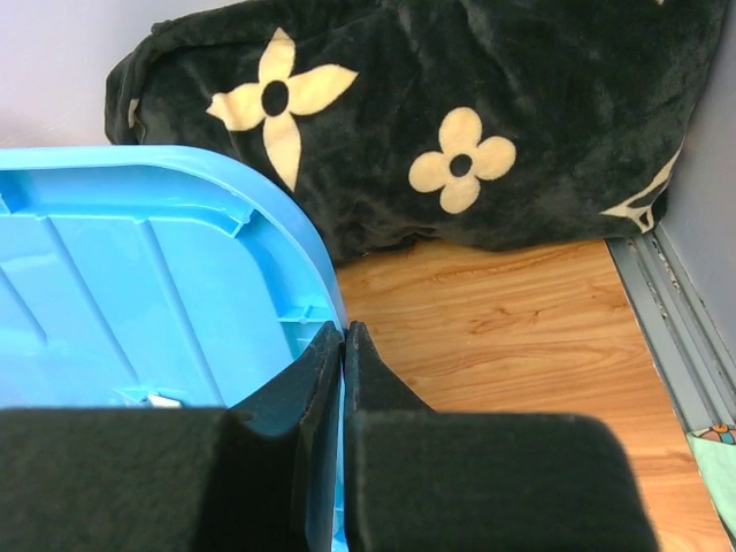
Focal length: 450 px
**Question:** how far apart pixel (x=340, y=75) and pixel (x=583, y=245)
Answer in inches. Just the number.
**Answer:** 14.2

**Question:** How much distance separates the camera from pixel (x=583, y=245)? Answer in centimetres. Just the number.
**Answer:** 55.9

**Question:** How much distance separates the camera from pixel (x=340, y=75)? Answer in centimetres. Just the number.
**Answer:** 42.4

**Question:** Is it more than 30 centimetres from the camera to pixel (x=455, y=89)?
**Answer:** Yes.

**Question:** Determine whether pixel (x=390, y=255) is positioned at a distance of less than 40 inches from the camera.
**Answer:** Yes.

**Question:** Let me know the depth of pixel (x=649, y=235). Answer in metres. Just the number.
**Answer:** 0.565

